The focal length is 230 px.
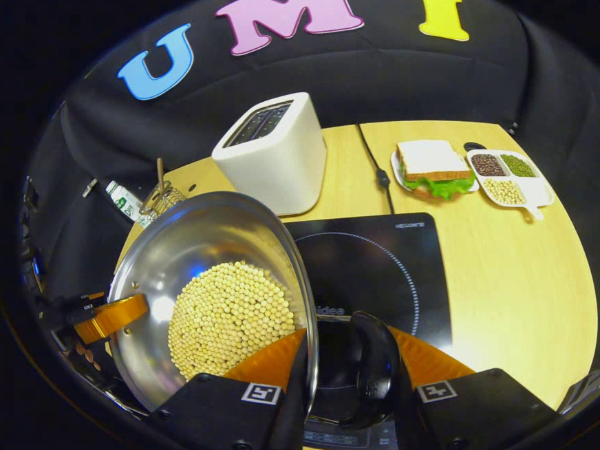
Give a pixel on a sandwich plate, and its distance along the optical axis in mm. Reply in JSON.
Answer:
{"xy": [433, 166], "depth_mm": 276}

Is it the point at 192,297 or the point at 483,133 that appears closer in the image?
the point at 192,297

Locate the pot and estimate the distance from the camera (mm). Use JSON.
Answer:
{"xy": [215, 292], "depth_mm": 213}

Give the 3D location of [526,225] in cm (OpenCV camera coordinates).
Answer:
(33.0, -0.5, 20.2)

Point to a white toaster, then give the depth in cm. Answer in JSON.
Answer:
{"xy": [269, 153], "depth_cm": 26.6}

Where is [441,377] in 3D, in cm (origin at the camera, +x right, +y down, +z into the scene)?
(5.5, 7.3, 5.8)

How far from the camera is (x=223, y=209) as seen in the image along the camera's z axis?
0.194 metres

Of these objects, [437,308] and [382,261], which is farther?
[382,261]

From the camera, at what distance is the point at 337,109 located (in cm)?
58.8

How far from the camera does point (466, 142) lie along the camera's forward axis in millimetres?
350

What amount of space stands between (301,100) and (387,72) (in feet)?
1.167

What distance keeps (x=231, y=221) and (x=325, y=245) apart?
0.394ft

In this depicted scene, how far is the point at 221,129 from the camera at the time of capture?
703mm

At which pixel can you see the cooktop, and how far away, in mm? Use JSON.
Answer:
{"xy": [372, 270], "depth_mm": 224}

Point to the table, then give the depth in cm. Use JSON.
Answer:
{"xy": [523, 284], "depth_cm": 16.2}

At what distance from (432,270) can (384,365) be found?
6.21 inches

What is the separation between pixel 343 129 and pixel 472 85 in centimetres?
46.9

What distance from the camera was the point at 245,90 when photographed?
56.6cm

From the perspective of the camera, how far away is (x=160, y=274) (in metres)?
0.229

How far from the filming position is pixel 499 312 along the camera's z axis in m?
0.161

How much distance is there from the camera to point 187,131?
0.686 meters

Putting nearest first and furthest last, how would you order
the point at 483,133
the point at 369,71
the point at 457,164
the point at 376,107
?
the point at 457,164 → the point at 483,133 → the point at 369,71 → the point at 376,107
